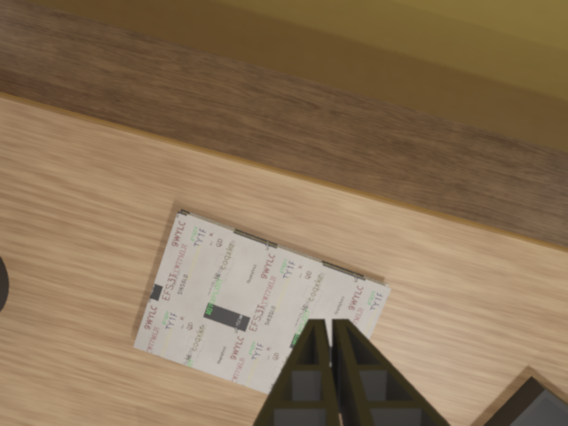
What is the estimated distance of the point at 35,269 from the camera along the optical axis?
35.3 centimetres

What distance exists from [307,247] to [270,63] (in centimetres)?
83.8

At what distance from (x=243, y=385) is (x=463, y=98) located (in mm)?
721

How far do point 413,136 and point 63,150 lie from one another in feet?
3.390

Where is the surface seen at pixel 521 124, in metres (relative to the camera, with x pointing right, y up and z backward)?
(0.534, 0.199, -0.958)

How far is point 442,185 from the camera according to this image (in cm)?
122.4

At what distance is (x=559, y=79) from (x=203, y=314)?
53.3 cm

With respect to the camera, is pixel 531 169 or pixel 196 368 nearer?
pixel 196 368

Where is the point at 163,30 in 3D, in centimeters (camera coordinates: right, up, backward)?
(-28.9, 43.8, -102.4)

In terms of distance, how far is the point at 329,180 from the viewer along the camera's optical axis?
1.229m

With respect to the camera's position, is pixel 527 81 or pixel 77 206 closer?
pixel 77 206

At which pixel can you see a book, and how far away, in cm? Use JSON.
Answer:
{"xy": [245, 301], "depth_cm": 34.3}

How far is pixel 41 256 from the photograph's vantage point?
351 mm

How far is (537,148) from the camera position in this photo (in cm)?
120.0

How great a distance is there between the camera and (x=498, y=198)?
1227 millimetres

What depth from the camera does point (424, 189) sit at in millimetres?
1227

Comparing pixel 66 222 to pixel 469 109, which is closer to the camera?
pixel 66 222

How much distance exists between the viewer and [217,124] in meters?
1.208
